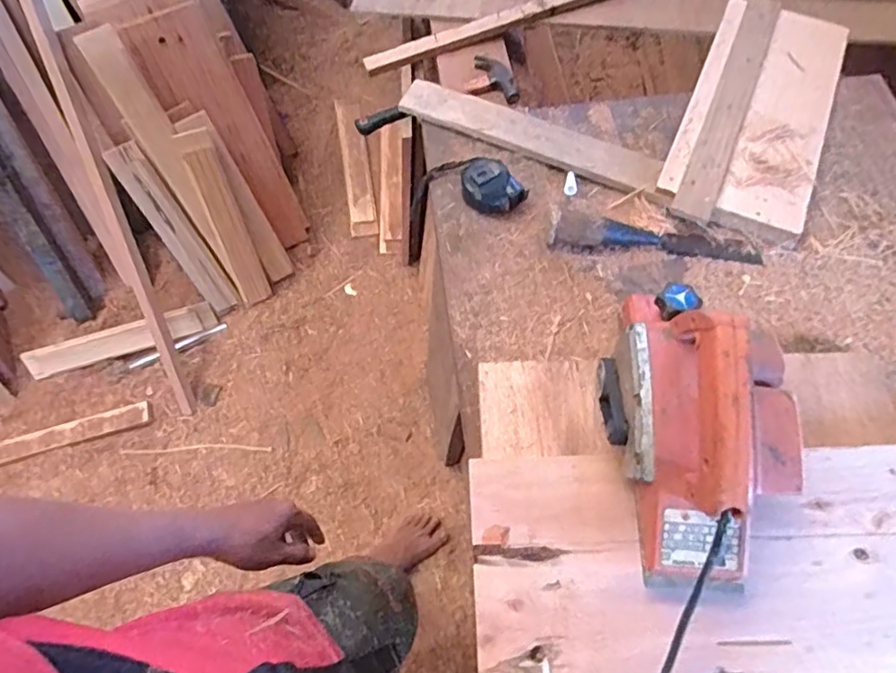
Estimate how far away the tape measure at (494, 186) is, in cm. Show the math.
Edges: (461, 190), (528, 190)
Real span ≈ 7.8 cm
Span in the image = 528 − 461 = 67 px
Focal length ≈ 600 px
Depth = focal length × real span / span in the image = 600 × 7.8 / 67 = 69.9 cm
